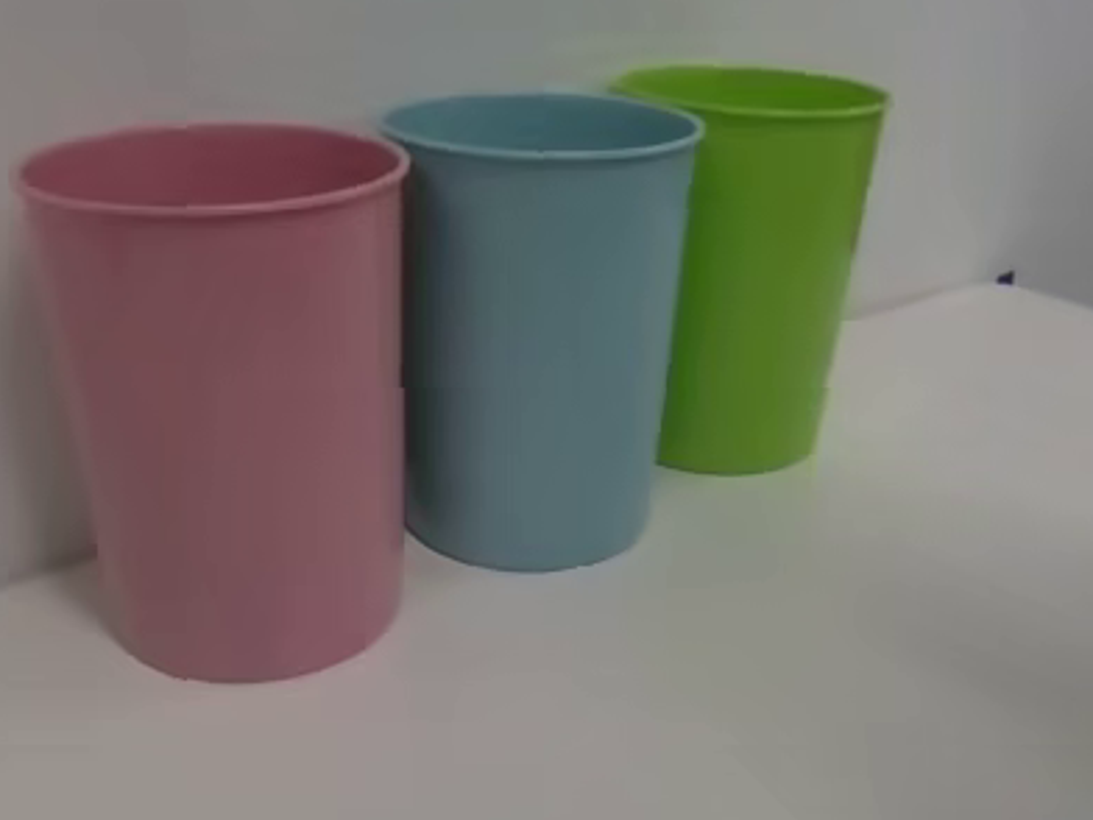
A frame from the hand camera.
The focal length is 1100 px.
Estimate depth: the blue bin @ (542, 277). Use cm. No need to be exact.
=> 52 cm
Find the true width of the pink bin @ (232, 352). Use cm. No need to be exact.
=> 14 cm
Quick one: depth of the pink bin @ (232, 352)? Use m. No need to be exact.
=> 0.44 m
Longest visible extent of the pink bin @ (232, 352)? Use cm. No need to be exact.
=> 27 cm
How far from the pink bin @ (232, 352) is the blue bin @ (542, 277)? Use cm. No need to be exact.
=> 16 cm
